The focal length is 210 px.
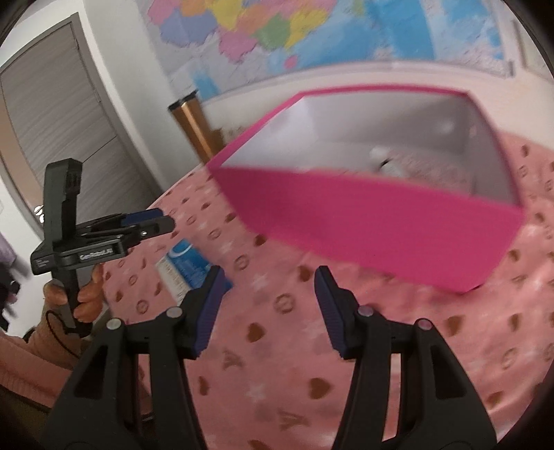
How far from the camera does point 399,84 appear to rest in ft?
0.73

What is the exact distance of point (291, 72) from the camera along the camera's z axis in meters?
0.35

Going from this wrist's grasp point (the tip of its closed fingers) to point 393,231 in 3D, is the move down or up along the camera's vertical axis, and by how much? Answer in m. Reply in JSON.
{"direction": "up", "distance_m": 0.027}

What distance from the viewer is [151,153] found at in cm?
122.5

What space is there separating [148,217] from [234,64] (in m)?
0.41

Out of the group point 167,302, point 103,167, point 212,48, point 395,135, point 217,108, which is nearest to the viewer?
point 167,302

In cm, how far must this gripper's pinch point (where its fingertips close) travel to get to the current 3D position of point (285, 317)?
7.4

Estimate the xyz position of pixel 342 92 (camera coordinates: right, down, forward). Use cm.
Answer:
(12.0, -20.0, 28.6)

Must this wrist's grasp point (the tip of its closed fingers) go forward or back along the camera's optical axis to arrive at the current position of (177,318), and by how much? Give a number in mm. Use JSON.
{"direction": "back", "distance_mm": 59}

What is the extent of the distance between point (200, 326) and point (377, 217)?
12.3 cm

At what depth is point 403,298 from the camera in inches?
5.78

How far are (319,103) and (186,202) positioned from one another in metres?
0.32

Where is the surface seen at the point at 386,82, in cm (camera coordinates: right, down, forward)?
(19.2, -22.1, 25.8)

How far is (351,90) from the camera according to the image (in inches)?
10.80

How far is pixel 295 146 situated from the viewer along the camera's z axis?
0.35 meters

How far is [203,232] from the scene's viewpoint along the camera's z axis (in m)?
0.32

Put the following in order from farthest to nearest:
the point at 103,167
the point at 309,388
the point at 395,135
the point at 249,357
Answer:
the point at 103,167, the point at 395,135, the point at 249,357, the point at 309,388

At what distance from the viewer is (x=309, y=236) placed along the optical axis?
20.3 centimetres

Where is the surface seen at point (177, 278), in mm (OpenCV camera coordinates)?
(-105, 70, 225)

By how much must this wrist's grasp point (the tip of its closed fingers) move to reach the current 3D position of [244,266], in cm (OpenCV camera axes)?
(-2.9, 2.0, 11.2)

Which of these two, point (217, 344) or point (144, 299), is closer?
point (217, 344)

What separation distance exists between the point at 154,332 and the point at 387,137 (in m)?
0.38

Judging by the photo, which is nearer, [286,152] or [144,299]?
[144,299]

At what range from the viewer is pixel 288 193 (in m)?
0.17

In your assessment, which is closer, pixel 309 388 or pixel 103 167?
pixel 309 388

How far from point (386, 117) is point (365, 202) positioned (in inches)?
9.42

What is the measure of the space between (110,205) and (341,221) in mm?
1461
